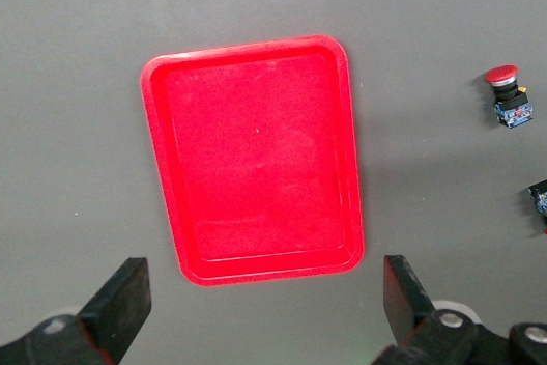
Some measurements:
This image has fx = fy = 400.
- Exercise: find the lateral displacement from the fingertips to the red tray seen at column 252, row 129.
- left by 1.8 inches
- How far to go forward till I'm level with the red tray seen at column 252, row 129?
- 15.3 inches
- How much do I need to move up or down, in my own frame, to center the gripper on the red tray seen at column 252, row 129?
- up by 1.2 inches
